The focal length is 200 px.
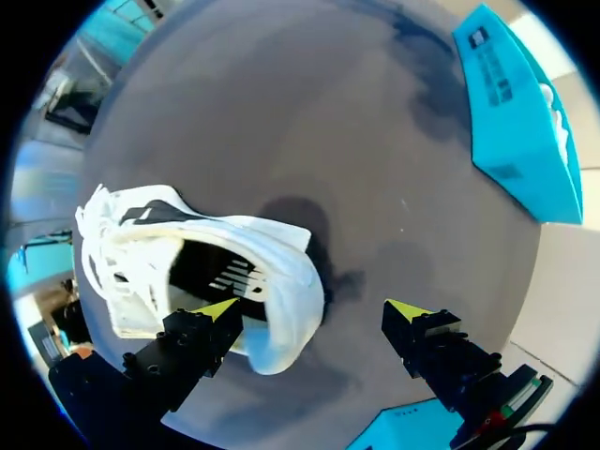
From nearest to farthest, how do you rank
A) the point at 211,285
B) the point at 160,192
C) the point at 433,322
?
1. the point at 433,322
2. the point at 211,285
3. the point at 160,192

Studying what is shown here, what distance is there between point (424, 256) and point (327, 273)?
111mm

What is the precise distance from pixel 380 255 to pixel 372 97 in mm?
174

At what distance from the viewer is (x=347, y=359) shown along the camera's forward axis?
19.9cm

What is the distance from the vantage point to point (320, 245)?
0.609 feet

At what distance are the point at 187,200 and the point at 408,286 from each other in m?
0.256

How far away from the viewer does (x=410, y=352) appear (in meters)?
0.067

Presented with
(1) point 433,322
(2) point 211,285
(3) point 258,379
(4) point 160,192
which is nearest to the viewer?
(1) point 433,322

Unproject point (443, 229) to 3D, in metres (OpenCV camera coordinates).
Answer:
(0.153, -0.002, 0.194)

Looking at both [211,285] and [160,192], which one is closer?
[211,285]

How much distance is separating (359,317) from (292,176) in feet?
0.527

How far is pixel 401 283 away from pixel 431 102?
9.09 inches

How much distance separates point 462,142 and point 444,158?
5.1 centimetres

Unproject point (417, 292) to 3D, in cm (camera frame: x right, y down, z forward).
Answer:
(12.1, 7.1, 19.7)

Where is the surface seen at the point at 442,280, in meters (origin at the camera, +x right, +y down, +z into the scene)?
(0.158, 0.061, 0.199)

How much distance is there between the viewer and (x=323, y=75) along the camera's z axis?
171 millimetres

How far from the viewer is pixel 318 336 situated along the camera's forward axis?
0.193 meters

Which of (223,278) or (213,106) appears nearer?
(223,278)

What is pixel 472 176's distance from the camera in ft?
0.630

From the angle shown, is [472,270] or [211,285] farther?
[472,270]

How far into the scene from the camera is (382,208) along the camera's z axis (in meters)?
0.187

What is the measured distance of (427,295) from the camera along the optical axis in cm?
19.9

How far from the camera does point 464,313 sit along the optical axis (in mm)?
208
